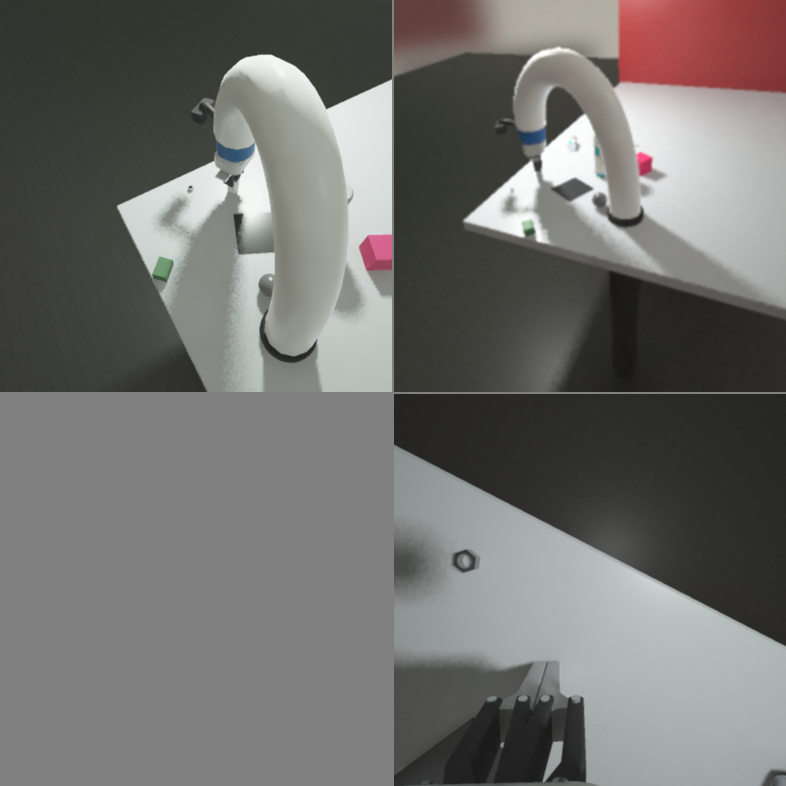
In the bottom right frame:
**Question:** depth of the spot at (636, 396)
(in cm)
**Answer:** 77.9 cm

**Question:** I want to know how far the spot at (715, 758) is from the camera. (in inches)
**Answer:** 7.1 in

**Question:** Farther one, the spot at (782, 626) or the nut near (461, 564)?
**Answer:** The spot at (782, 626)

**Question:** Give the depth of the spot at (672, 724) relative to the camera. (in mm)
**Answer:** 173 mm

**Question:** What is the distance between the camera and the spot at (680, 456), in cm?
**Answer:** 81.7 cm

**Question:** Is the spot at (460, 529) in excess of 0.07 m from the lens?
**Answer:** Yep

